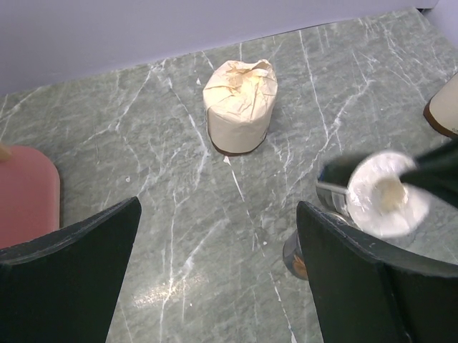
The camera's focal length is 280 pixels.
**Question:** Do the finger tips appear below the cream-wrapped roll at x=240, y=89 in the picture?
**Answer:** Yep

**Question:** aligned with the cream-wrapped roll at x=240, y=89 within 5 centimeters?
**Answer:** Nope

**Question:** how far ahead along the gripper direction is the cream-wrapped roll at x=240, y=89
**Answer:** Roughly 28.6 centimeters

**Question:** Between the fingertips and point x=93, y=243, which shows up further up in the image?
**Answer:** The fingertips

